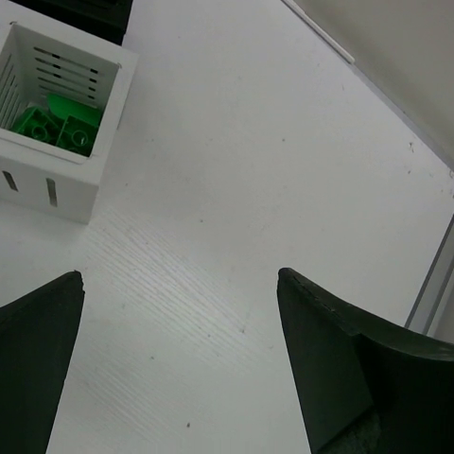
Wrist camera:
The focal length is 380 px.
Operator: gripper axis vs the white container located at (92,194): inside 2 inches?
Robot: No
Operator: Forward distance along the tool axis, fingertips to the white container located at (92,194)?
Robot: Something like 4.2 inches.
